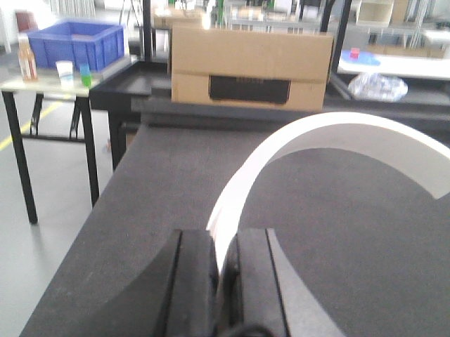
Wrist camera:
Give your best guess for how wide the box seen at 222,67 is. 0.22 meters
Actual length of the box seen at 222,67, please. 0.46 meters
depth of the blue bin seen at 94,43 1.59 meters
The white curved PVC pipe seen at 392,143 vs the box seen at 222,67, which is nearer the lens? the white curved PVC pipe
